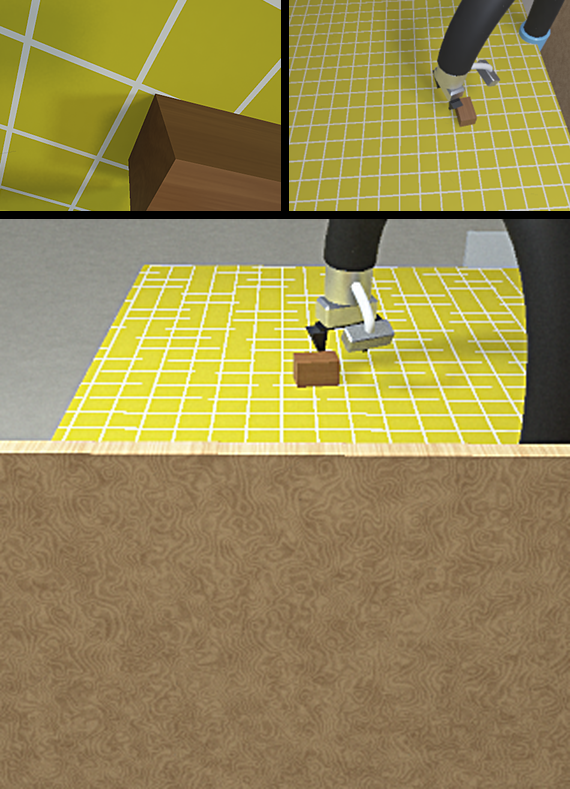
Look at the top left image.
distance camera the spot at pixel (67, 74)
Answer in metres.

0.081 m

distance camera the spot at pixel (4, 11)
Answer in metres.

0.066 m

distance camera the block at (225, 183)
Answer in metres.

0.063 m

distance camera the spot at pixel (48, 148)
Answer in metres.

0.100 m

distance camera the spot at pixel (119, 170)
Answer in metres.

0.111 m

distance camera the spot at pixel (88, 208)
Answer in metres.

0.127 m

